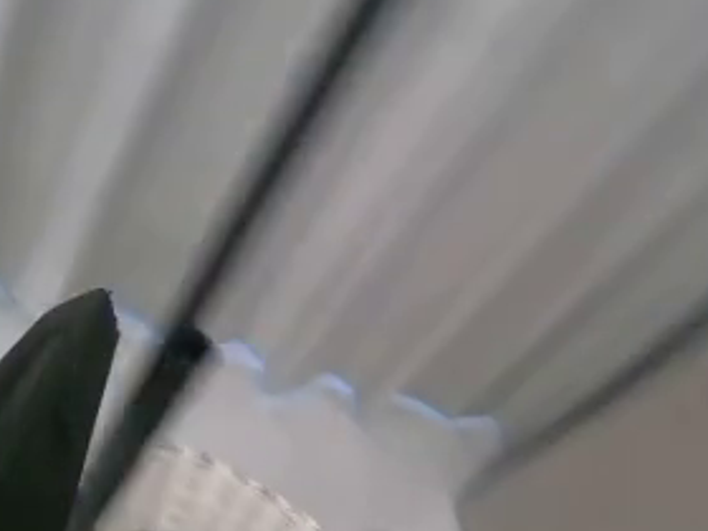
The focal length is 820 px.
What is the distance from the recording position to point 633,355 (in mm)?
1551

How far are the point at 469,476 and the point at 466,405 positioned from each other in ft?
0.477

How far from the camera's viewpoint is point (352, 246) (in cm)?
132.1

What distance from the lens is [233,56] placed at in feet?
3.541

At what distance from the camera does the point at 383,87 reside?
1141 millimetres

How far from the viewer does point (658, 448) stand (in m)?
1.252

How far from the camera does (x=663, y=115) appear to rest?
1.168m

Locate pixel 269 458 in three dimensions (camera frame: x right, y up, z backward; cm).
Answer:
(-14.6, -33.4, -140.6)

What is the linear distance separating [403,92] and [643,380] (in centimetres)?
60.8

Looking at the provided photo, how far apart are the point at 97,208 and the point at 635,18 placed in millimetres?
761

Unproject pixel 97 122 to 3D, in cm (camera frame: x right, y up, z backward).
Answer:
(-33.6, 18.6, -110.1)

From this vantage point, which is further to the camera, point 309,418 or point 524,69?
point 309,418

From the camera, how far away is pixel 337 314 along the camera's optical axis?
140.4cm

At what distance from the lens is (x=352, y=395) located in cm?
159.5

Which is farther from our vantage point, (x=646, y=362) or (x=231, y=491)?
(x=646, y=362)

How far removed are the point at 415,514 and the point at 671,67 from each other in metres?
0.887

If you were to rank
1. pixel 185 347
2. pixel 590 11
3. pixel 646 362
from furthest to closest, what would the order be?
pixel 646 362, pixel 590 11, pixel 185 347

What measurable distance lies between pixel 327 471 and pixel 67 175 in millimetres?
679

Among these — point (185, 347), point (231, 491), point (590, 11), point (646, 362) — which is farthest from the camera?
point (646, 362)

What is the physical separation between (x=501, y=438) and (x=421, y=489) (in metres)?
0.271

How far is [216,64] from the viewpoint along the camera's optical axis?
1.082 m

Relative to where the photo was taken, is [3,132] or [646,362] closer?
[3,132]

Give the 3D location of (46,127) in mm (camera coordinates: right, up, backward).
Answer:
(-404, 180, -1102)
